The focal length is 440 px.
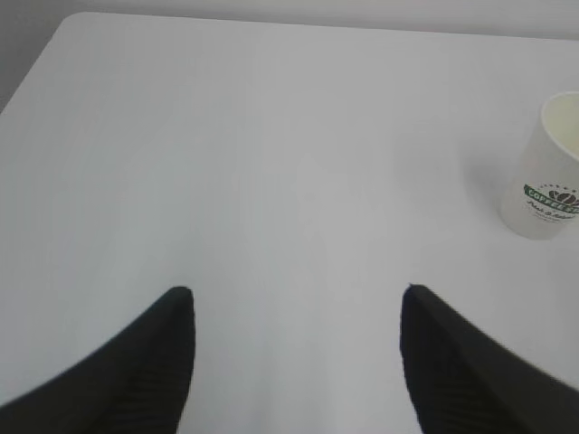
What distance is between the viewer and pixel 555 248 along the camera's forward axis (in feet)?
1.385

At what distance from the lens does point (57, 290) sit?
374mm

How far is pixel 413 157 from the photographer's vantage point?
48.6cm

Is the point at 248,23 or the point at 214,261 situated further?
the point at 248,23

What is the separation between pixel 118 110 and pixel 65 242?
0.589ft

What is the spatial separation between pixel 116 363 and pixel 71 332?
31.5cm

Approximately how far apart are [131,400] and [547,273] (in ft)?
1.374

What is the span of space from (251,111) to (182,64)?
0.412 ft

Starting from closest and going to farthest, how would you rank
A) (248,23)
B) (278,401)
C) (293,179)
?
(278,401)
(293,179)
(248,23)

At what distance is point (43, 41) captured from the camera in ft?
2.269

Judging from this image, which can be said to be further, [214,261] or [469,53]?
[469,53]

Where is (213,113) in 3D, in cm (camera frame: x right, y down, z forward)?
(-8.8, -10.3, 51.6)

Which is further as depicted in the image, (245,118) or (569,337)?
(245,118)

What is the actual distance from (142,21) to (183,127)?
0.745ft

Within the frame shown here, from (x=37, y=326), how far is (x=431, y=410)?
1.148 ft

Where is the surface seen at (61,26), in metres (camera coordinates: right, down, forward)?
(-0.309, -0.239, 0.610)

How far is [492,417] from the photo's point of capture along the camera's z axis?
0.072 m

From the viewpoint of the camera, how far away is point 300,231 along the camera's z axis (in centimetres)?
42.0

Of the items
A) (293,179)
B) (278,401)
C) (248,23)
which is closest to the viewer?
(278,401)

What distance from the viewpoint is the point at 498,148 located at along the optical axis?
500 millimetres

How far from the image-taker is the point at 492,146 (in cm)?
50.2

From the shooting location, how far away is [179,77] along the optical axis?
554 millimetres

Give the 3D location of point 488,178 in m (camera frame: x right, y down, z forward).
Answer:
(0.210, -0.025, 0.473)
